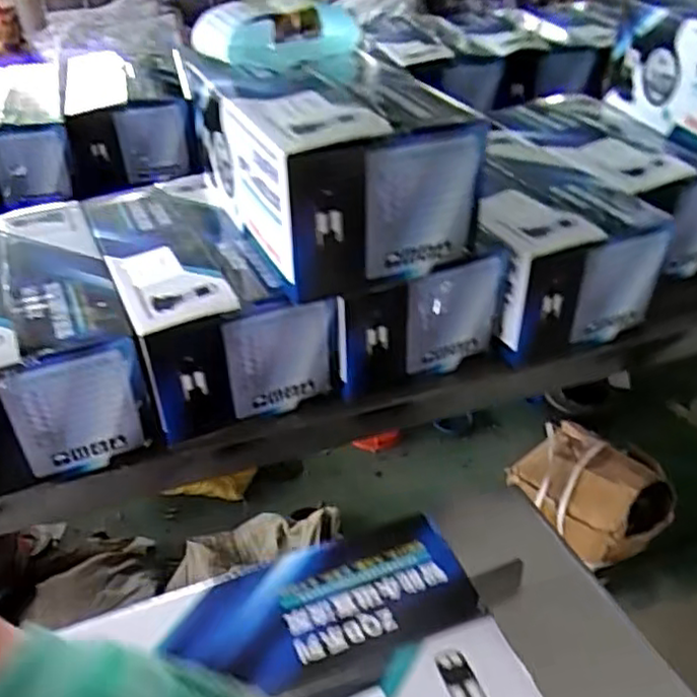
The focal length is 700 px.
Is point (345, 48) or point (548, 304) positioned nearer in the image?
point (548, 304)

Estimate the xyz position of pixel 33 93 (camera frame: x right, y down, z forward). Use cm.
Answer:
(-66.5, -53.5, 150.9)

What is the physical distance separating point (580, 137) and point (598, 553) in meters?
0.838

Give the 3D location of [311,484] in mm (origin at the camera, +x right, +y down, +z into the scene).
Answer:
(-103, 384, 1945)

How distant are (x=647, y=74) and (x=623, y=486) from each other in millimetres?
782

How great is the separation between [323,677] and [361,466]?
146.5 centimetres

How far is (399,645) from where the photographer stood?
0.493 m

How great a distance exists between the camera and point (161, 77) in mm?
1421

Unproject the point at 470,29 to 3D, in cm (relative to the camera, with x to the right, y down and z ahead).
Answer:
(35.0, -91.5, 210.5)

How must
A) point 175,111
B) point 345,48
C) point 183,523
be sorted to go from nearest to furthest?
point 345,48
point 175,111
point 183,523

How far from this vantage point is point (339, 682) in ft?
1.533

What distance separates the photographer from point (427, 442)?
75.60 inches

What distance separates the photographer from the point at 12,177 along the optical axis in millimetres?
1271

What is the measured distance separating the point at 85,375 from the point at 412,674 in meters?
0.465

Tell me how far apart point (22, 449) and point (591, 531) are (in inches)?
44.98

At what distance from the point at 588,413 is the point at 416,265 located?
1353 mm

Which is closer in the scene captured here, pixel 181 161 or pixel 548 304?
pixel 548 304

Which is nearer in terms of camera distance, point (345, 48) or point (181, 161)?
point (345, 48)

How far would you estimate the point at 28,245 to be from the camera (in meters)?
0.912

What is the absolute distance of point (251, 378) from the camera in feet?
2.738

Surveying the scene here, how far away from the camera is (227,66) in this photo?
0.982 m

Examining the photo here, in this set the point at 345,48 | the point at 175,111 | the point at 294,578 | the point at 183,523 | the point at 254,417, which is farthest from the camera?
the point at 183,523

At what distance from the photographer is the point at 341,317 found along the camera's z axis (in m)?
0.847
